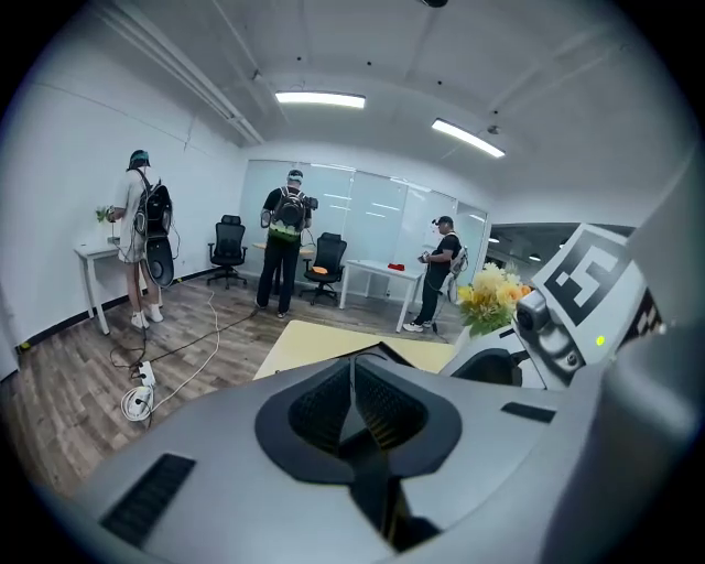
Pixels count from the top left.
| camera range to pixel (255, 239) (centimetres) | 314.0 |
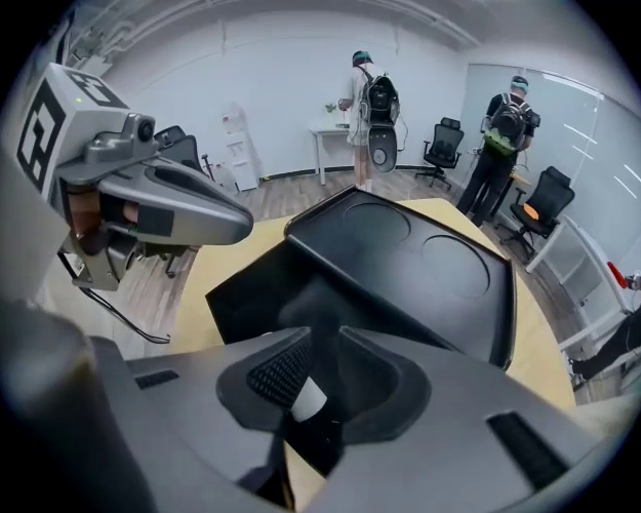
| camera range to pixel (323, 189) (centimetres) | 216.9 |
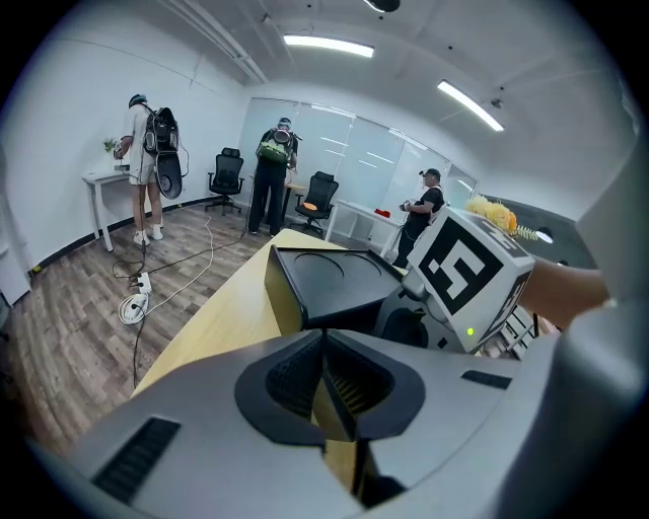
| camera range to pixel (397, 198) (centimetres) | 300.9 |
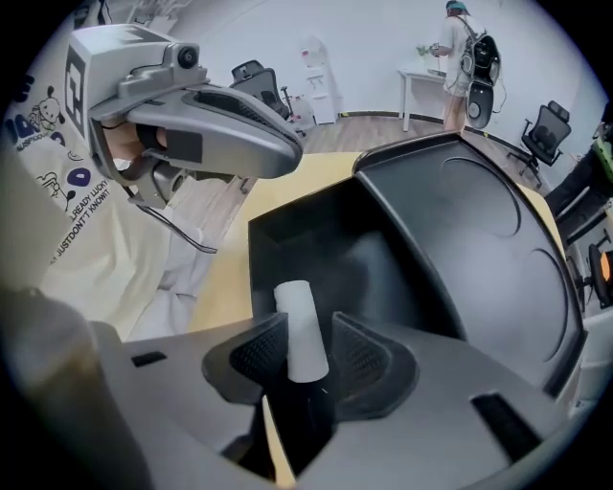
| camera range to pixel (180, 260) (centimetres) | 23.3 |
